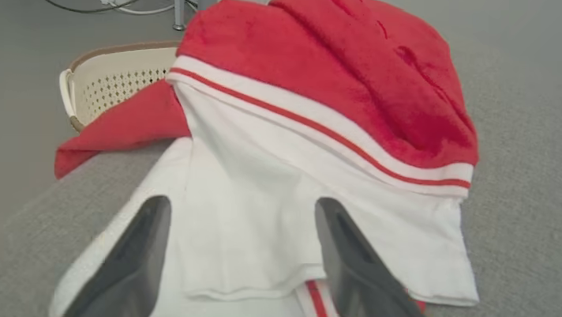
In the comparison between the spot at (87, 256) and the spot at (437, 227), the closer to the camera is the spot at (87, 256).
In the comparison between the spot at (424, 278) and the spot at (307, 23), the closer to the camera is the spot at (424, 278).
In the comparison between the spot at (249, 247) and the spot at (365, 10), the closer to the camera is the spot at (249, 247).
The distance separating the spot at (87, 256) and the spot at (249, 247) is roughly 7 centimetres.
